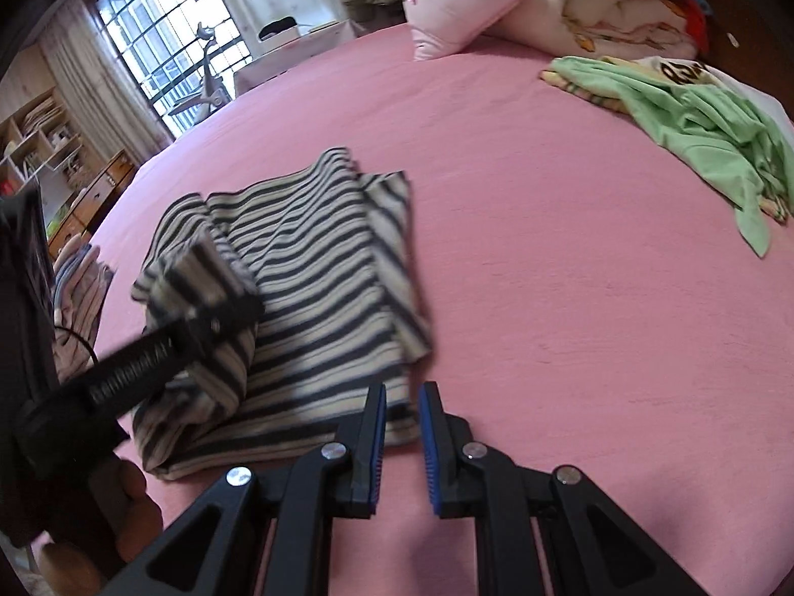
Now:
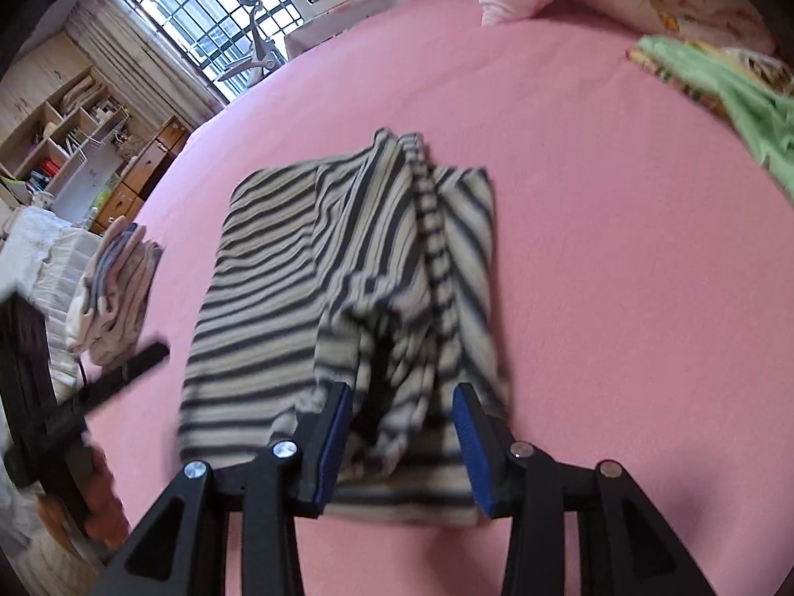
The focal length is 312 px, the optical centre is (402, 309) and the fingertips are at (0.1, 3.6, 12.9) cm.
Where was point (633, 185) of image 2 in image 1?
[534, 173]
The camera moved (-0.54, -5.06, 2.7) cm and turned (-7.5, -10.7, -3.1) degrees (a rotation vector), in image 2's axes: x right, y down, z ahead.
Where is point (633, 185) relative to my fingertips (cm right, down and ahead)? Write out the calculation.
In image 1: (534, 173)
Lens distortion: too large to triangulate
Estimated depth ~ 16.2 cm
Right of the camera ~ 16.4 cm
Down from the camera ~ -8.9 cm
Offset = (right, down, depth) - fingertips = (16.4, -8.9, 16.2) - (0.1, 3.6, 12.9) = (16.3, -12.5, 3.3) cm
If I closed now, would that point be between the fingertips? no
